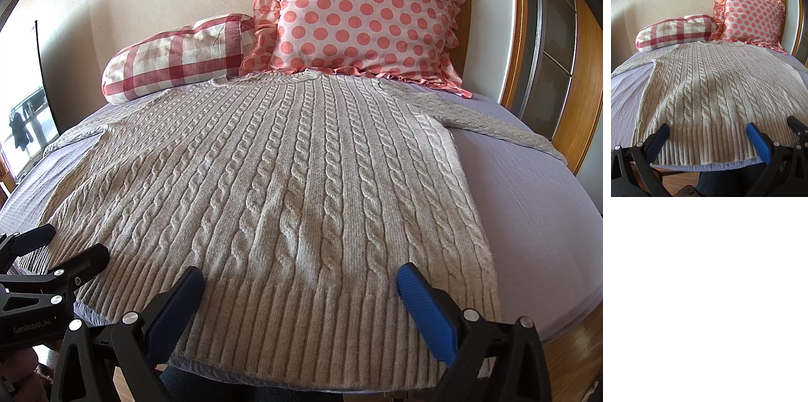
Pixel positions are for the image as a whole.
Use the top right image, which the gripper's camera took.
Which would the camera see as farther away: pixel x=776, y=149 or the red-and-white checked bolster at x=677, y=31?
My answer is the red-and-white checked bolster at x=677, y=31.
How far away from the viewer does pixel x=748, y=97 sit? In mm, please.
Its depth is about 147mm.
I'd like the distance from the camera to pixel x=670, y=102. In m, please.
Approximately 0.128m.
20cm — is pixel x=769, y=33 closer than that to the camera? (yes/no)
No
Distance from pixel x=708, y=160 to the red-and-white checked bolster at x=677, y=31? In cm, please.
I'd say 47.5cm.
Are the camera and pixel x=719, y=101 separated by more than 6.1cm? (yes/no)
Yes
